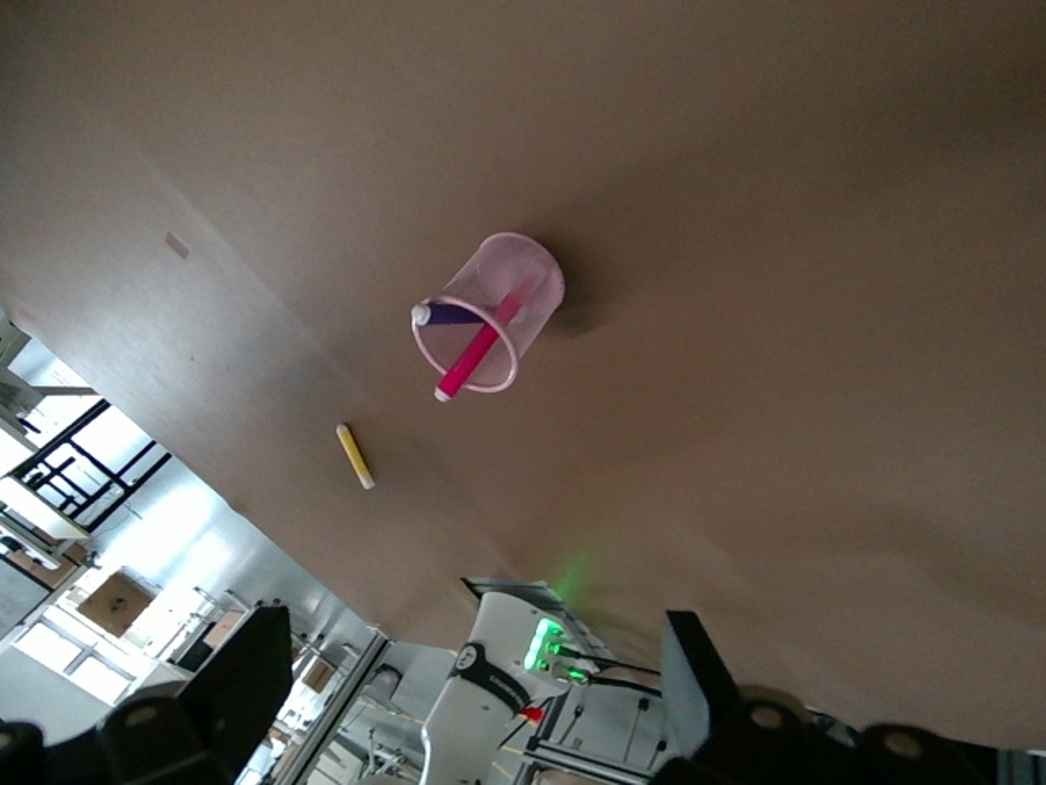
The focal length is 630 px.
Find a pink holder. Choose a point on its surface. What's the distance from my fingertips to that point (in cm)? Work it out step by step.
Where the fingertips would meet: pixel (485, 625), depth: about 16.4 cm
Pink holder: pixel (510, 285), depth: about 46.6 cm
Ahead = object depth - fingertip depth = 46.6 - 16.4 = 30.2 cm
Right of the fingertips: about -0.1 cm
Down from the fingertips: about -14.0 cm
Total distance = sqrt(ahead^2 + right^2 + down^2) = sqrt(30.2^2 + (-0.1)^2 + (-14.0)^2) = 33.3 cm
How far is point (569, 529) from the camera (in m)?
0.768
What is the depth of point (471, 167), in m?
0.471
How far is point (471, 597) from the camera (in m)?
1.074
